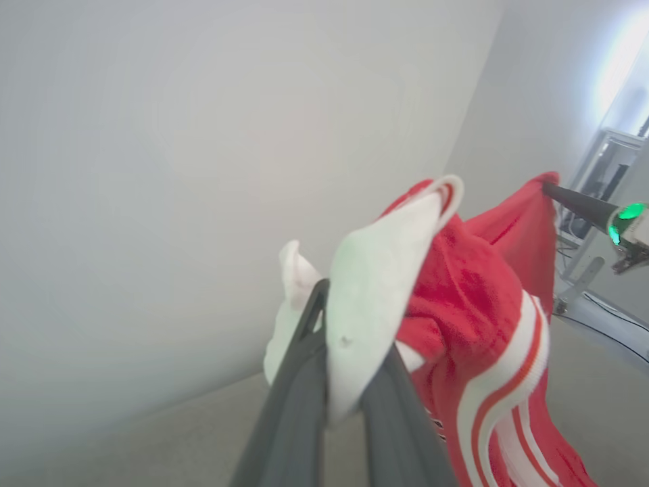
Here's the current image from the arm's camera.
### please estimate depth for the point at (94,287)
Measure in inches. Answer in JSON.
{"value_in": 14.4}

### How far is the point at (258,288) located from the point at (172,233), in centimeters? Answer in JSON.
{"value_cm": 14.5}

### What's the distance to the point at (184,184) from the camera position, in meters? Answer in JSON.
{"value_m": 0.362}

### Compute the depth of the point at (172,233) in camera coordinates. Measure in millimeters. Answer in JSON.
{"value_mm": 381}

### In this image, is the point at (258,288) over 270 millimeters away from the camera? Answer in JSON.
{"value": true}

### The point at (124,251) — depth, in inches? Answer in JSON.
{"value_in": 14.4}

